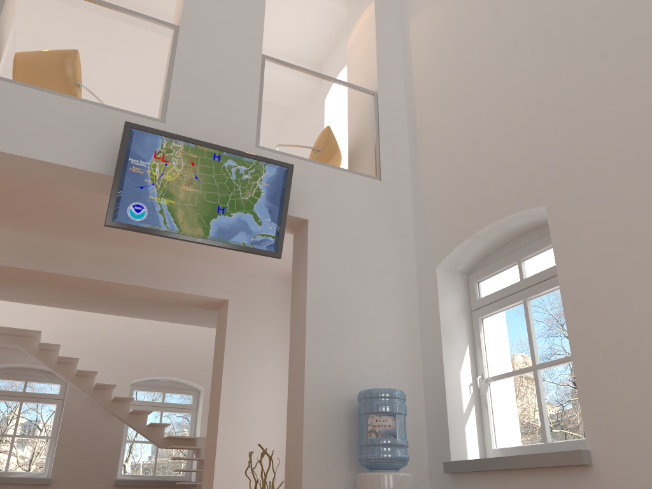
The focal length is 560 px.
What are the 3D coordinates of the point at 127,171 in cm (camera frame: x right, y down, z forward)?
(-150, -55, 425)

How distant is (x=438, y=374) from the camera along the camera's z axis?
473 cm

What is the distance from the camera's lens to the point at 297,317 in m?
4.83

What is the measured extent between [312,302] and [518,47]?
2676 millimetres

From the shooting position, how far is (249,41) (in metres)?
5.50

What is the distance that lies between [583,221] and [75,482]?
8710mm

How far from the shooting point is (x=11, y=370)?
31.1 feet

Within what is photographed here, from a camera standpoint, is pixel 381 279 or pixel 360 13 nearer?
pixel 381 279

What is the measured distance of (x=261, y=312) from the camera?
716 centimetres

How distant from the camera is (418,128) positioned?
5801 mm

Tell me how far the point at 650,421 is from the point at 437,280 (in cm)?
223

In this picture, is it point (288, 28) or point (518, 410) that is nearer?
point (518, 410)

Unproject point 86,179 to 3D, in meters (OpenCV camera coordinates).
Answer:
(-1.87, -0.51, 4.43)

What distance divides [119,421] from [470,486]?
7225 mm

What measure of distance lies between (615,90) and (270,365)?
16.0ft

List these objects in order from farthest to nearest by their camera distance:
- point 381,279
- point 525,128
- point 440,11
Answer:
point 440,11 > point 381,279 > point 525,128

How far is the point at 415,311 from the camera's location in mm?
5150

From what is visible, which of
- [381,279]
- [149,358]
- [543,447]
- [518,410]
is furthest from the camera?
[149,358]

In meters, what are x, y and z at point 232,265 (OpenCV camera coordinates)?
(-1.17, 0.27, 7.08)

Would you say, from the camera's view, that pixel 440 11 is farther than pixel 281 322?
No

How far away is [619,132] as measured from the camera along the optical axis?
3520mm

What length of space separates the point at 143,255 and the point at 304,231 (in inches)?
104

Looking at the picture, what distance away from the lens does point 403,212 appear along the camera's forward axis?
553 cm
